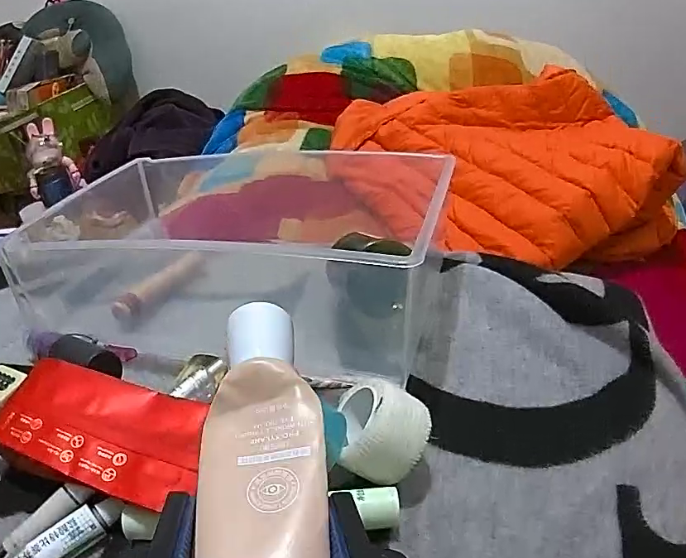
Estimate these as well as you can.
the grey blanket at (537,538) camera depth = 17.2 centimetres
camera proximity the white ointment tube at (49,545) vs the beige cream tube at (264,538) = the beige cream tube
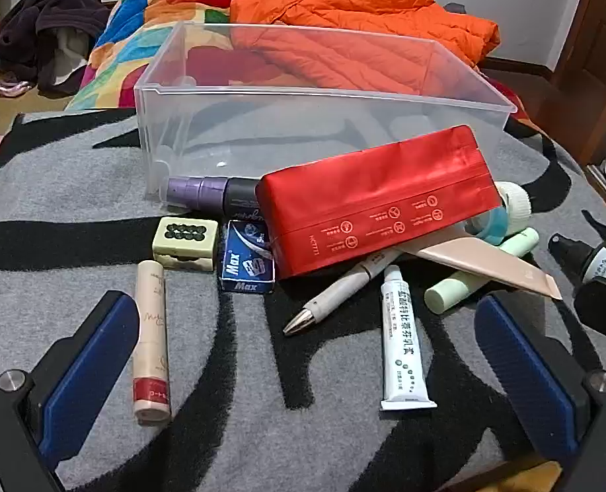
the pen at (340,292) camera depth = 20.5 centimetres
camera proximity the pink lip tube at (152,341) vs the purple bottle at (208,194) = the pink lip tube
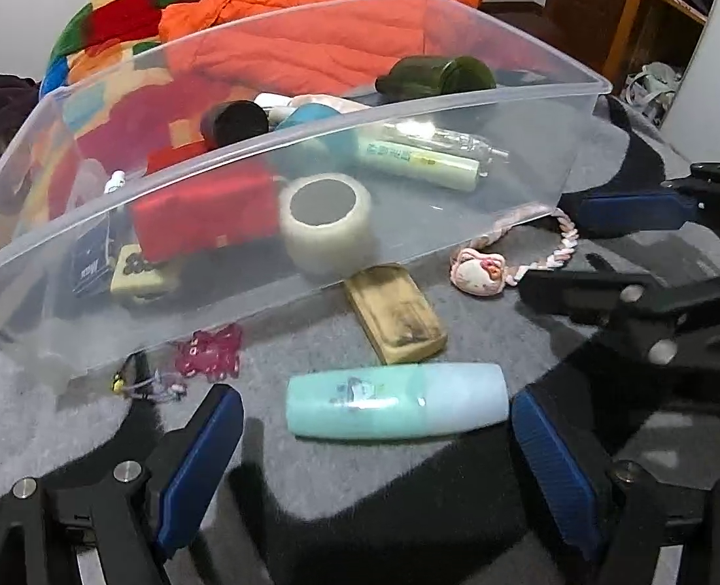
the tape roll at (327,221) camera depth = 12.8 centimetres
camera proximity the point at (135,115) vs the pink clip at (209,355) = the pink clip at (209,355)
